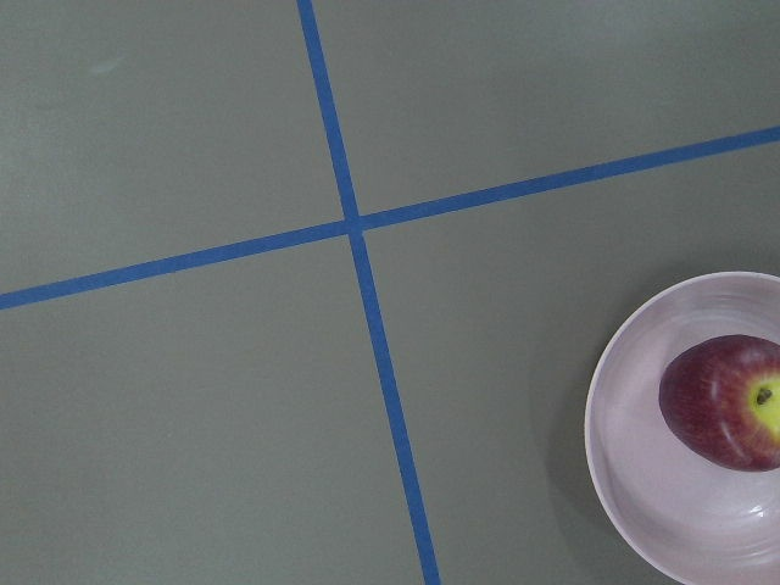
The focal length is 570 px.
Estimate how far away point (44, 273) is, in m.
0.372
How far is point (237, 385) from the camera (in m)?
0.370
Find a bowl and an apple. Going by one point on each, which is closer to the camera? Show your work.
Bowl: at (700, 518), depth ≈ 36.4 cm
Apple: at (719, 396), depth ≈ 30.8 cm
Depths: 30.8 < 36.4
Answer: apple
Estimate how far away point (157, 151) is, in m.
0.378
